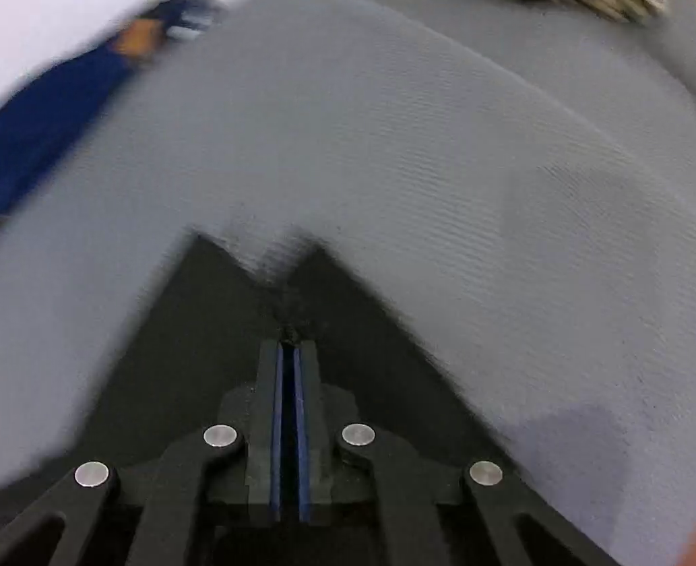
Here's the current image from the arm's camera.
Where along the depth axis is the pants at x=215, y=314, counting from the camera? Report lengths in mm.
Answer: 238 millimetres
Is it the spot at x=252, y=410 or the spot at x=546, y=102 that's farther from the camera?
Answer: the spot at x=546, y=102
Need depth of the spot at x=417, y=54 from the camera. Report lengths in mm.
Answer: 259 millimetres
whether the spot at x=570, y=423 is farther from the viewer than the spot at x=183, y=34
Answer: no
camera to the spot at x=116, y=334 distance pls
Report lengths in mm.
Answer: 261 millimetres
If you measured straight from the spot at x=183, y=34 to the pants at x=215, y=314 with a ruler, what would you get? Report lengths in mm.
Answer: 348 millimetres
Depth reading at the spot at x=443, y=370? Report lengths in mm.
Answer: 186 millimetres
